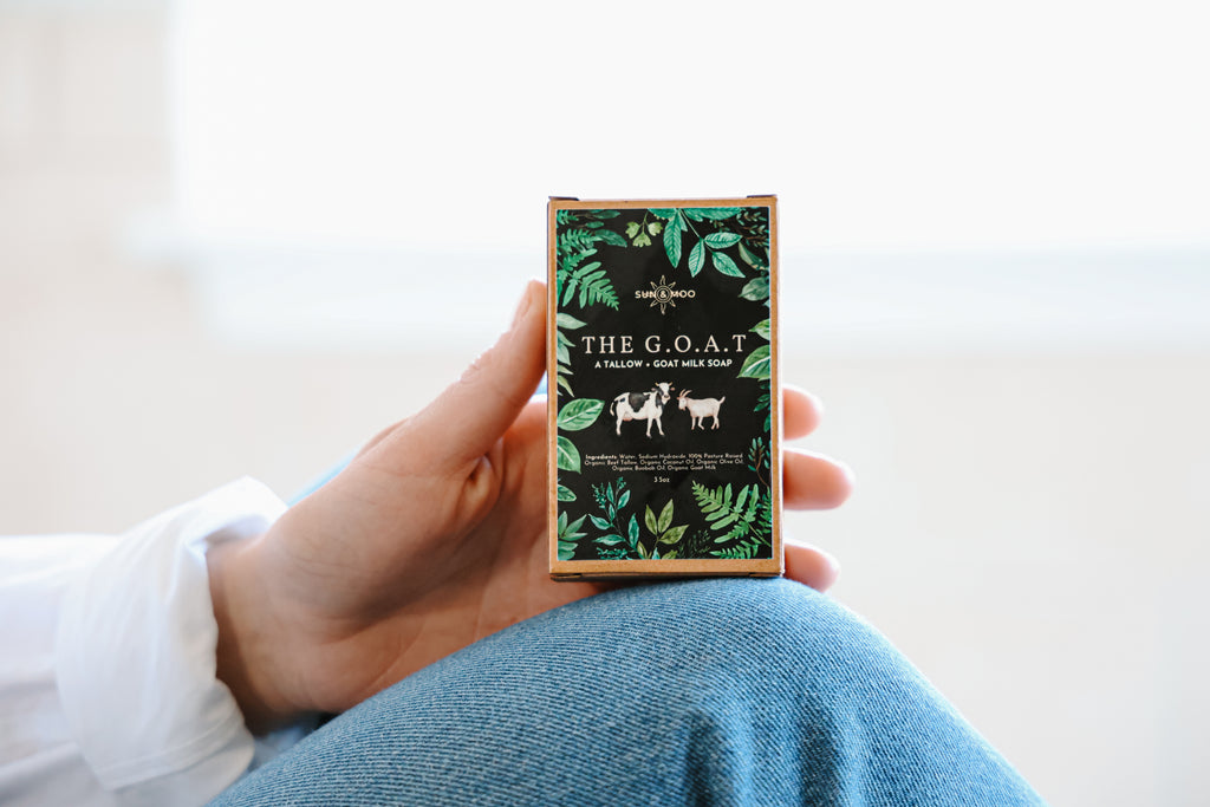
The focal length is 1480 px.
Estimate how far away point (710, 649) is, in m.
0.33
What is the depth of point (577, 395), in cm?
38.3
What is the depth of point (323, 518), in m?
0.42
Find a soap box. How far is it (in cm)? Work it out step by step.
Position in the image: (663, 389)
Opposite edges: (663, 203), (663, 573)
Span in the image = 573 - 203 = 370 px
Real span: about 9.6 cm
Depth = focal length * real span / span in the image = 1480 * 9.6 / 370 = 38.4 cm
